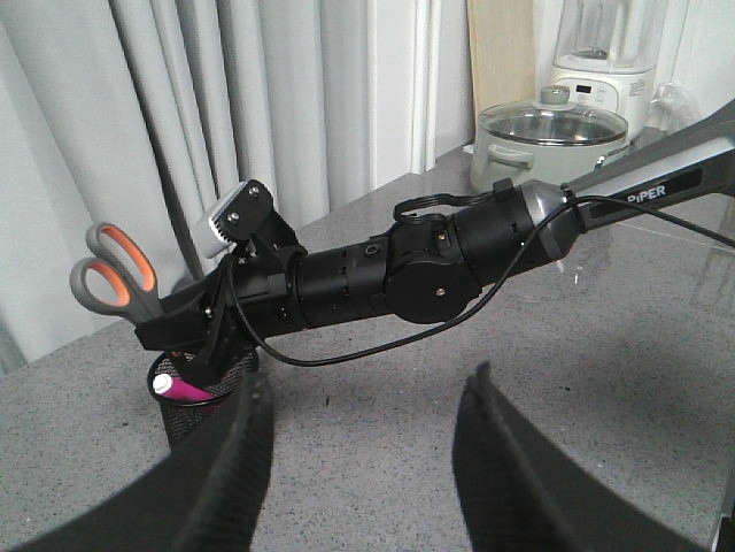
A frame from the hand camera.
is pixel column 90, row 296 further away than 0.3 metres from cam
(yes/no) Yes
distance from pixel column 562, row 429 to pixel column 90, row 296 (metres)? Approximately 0.418 metres
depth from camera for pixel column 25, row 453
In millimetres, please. Approximately 512 millimetres
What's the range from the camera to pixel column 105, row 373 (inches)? Approximately 23.7 inches
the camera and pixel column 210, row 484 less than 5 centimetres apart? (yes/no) No
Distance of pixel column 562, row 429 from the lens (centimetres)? Approximately 52.9 centimetres
